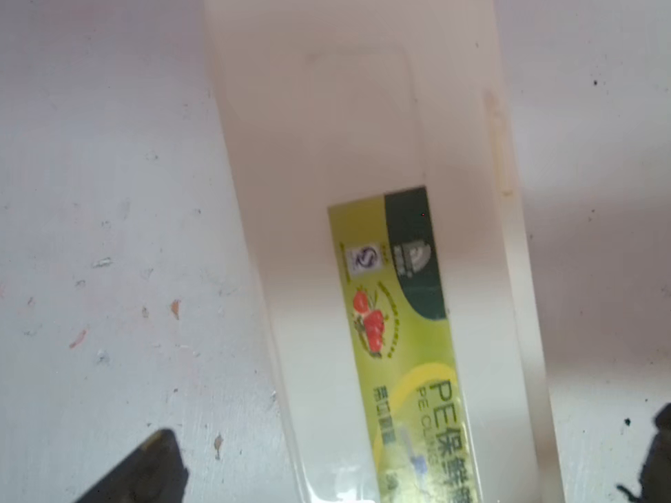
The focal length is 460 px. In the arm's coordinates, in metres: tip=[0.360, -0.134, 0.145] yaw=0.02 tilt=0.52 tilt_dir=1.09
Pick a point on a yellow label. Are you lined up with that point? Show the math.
Yellow label: pixel (399, 336)
Spot straight below the gripper: (363, 371)
Gap right in the picture ≈ 0.011 m
Gap up in the picture ≈ 0.009 m
Picture right, in the arm's axes = (cos(yaw), sin(yaw)) = (cos(0.02), sin(0.02)) = (1.000, 0.020)
Picture up, in the arm's axes = (-sin(yaw), cos(yaw)) = (-0.020, 1.000)
Move = gap right * picture right + gap up * picture up = 0.011 * (1.000, 0.020) + 0.009 * (-0.020, 1.000) = (0.011, 0.009) m
Target = tip + move = (0.360, -0.134) + (0.011, 0.009) = (0.371, -0.125) m
Length of the move = sqrt(0.011^2 + 0.009^2) = 0.014 m
Lined up (within 0.02 m)? 0.014 < 0.02, so yes
